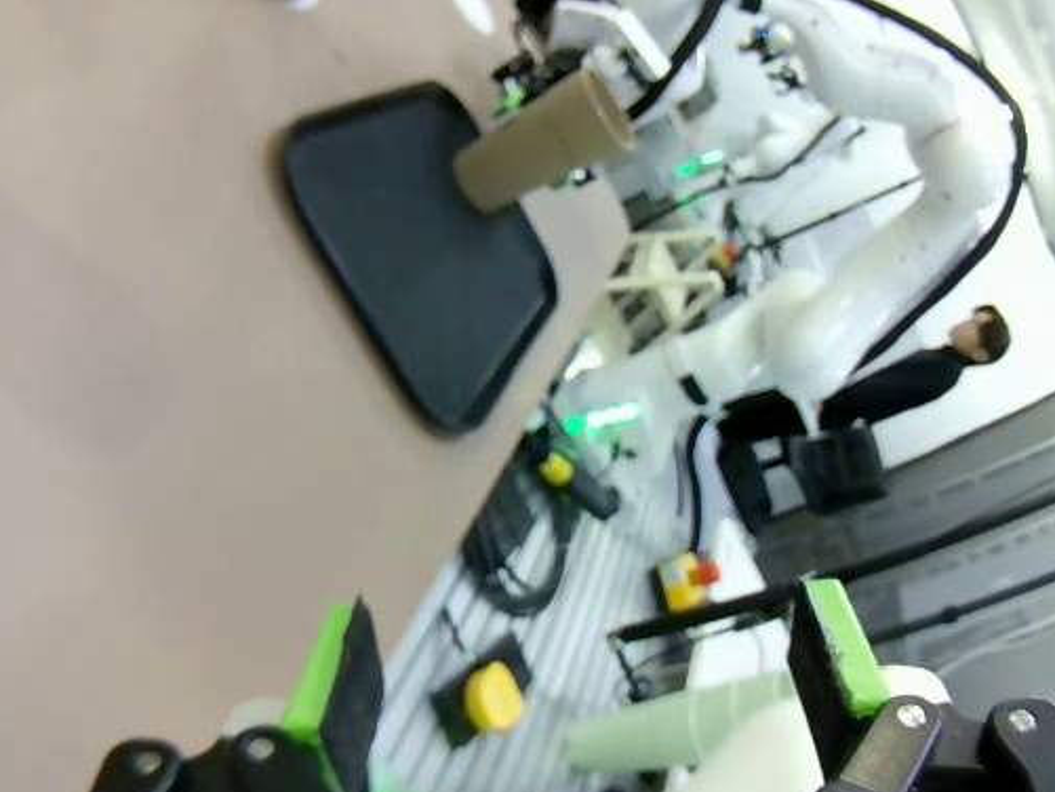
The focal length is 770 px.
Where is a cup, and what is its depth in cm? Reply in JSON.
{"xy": [573, 125], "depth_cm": 67.2}
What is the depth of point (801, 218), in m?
2.95
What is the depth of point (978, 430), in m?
3.79
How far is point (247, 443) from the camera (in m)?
0.40
